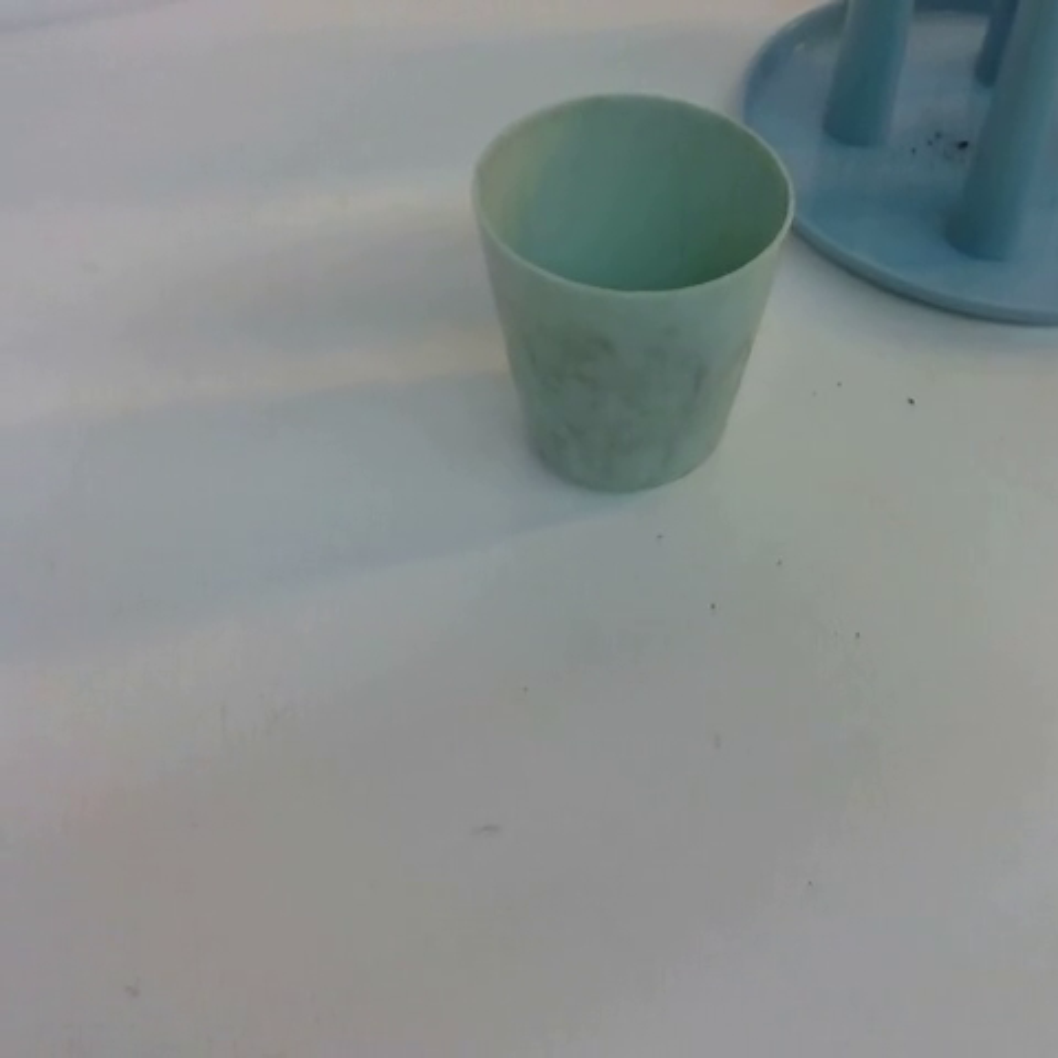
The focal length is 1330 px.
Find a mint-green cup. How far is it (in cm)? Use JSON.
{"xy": [633, 214], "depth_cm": 37.8}
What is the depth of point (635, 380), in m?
0.338
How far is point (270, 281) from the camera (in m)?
0.442
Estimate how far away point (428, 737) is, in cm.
33.6
